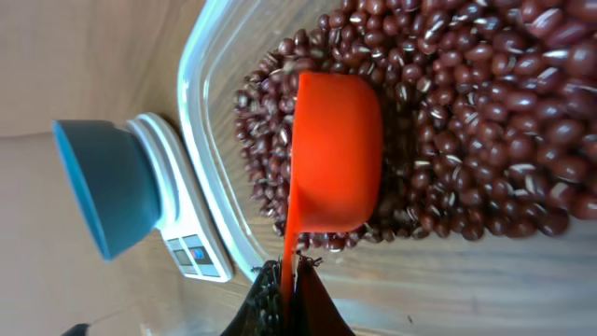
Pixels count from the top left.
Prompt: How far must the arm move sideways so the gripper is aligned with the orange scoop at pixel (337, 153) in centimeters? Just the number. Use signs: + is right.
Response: 1.3

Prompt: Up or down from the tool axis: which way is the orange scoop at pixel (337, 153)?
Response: up

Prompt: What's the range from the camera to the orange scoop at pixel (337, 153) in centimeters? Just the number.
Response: 9.6

